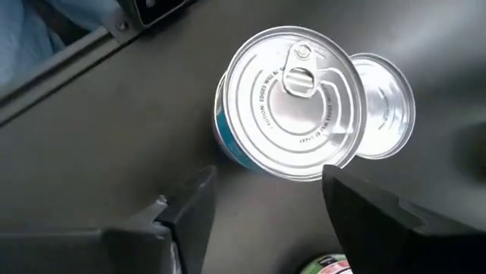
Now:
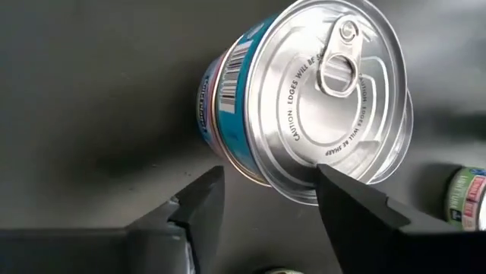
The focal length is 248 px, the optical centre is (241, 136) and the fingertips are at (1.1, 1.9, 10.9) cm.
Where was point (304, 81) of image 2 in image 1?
[272, 86]
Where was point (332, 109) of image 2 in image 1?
[300, 106]
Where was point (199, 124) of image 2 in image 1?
[217, 143]
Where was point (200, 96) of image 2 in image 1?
[212, 123]
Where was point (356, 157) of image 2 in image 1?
[332, 147]
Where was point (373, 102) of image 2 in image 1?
[338, 102]
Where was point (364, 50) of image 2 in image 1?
[321, 64]
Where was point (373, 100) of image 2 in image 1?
[338, 100]
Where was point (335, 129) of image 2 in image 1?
[305, 122]
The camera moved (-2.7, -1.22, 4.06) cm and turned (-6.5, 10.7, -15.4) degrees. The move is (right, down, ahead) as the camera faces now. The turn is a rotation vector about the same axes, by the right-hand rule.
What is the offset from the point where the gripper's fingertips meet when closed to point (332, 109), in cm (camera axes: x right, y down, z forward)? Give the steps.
Same point in image 1: (300, 106)
Lens distortion: small
With the camera's turn undone = (300, 106) rotated by (6.5, -10.7, 15.4) degrees = (263, 89)
Parallax in x = 263 - 332 = -69 px
Pixels from centre = 263 - 241 = 22 px
Depth = (focal length * move right - pixels from centre * move ahead) / parallax = (248 * (-2.7) - 22 * 4.06) / (-69) = (-669.6 - 89.32) / (-69) = -758.92 / (-69) = 11.0 cm
Right of the camera = (x - centre x) * depth / focal length = (332 - 241) * 11.0 / 248 = 4.0 cm
Down from the camera = (y - centre y) * depth / focal length = (109 - 136) * 11.0 / 248 = -1.2 cm
Offset = (right, down, depth) - fingertips = (4.0, -1.2, 11.0) - (1.1, 1.9, 10.9) = (2.9, -3.1, 0.1) cm
Between the fingers? no
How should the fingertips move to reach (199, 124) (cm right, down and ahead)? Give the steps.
Same point in image 1: (217, 143)
Lens distortion: small
With the camera's turn undone = (217, 143) rotated by (6.5, -10.7, 15.4) degrees = (172, 102)
Parallax in x = 172 - 199 = -27 px
Pixels from centre = 172 - 241 = -69 px
Depth = (focal length * move right - pixels from centre * move ahead) / parallax = (248 * (-2.7) - (-69) * 4.06) / (-27) = (-669.6 - (-280.14)) / (-27) = -389.46 / (-27) = 14.4 cm
Right of the camera = (x - centre x) * depth / focal length = (199 - 241) * 14.4 / 248 = -2.4 cm
Down from the camera = (y - centre y) * depth / focal length = (124 - 136) * 14.4 / 248 = -0.7 cm
Offset = (right, down, depth) - fingertips = (-2.4, -0.7, 14.4) - (1.1, 1.9, 10.9) = (-3.5, -2.6, 3.5) cm
Between the fingers? no
